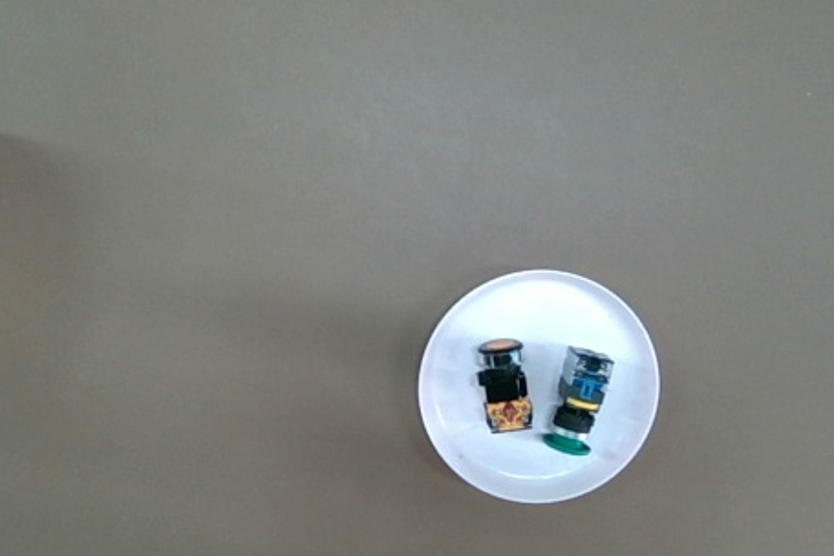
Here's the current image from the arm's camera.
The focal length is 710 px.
[INFO] the white plate at (544, 310) width estimate (centimetres): 19
